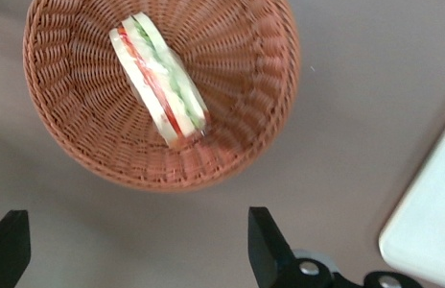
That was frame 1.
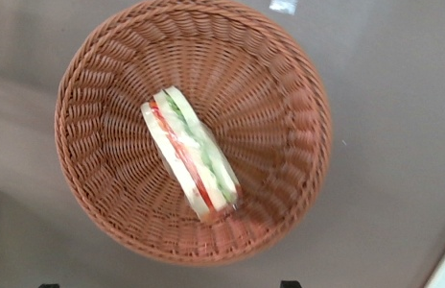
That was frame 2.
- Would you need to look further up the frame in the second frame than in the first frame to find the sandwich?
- no
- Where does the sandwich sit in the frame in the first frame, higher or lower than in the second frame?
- higher
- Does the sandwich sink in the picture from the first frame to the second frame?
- yes
